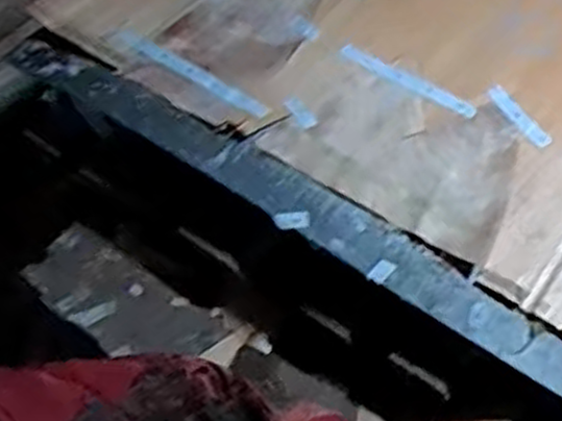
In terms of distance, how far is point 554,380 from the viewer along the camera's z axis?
546mm

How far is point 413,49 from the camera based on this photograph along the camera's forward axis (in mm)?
704

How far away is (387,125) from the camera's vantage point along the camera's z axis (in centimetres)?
66.6

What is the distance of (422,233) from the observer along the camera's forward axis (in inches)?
24.25

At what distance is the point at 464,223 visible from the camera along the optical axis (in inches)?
23.90

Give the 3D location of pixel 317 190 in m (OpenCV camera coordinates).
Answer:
(0.033, -0.017, 0.655)

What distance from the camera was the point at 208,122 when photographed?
2.307 feet

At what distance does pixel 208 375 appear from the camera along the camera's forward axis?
0.39m

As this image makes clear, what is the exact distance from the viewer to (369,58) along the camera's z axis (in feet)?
2.32

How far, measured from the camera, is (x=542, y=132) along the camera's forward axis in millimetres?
629
